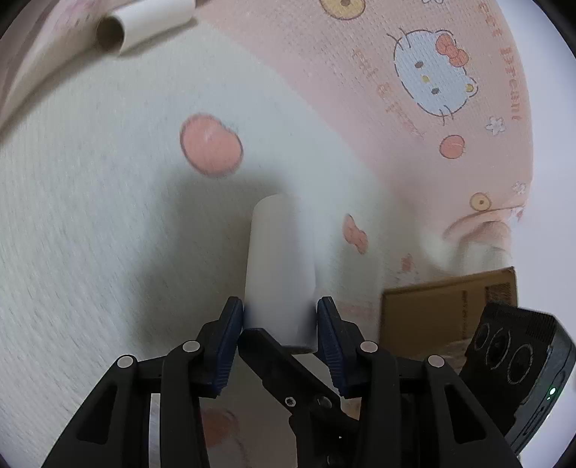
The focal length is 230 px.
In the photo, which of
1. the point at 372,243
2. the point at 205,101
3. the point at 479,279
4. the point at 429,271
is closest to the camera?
the point at 205,101

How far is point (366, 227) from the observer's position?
30.5 centimetres

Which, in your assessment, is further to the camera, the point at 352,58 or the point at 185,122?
the point at 352,58

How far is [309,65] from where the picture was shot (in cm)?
26.1

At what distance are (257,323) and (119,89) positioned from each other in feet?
0.62

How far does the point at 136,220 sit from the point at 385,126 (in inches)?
15.51

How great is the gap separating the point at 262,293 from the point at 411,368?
0.08 m

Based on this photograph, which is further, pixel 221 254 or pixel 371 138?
pixel 371 138

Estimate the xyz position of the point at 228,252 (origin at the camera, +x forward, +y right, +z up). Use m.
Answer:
(0.157, -0.041, -0.013)

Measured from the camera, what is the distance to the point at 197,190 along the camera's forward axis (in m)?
0.15

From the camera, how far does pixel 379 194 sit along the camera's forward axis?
36.3 cm

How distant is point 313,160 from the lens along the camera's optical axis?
252mm

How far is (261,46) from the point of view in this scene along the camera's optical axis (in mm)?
221

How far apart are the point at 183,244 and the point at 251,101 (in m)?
0.16

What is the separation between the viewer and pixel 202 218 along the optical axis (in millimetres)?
148

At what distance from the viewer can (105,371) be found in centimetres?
8.0

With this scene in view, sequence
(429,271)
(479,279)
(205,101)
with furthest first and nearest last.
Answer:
(429,271) > (479,279) > (205,101)

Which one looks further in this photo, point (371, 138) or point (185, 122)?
point (371, 138)

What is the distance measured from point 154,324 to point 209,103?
0.17m

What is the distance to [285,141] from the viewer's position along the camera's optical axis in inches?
8.83

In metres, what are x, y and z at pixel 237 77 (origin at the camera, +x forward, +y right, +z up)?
(0.195, -0.051, 0.163)

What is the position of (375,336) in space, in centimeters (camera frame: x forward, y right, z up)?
(27.5, 11.9, -13.8)

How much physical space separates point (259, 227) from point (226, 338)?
0.229 feet
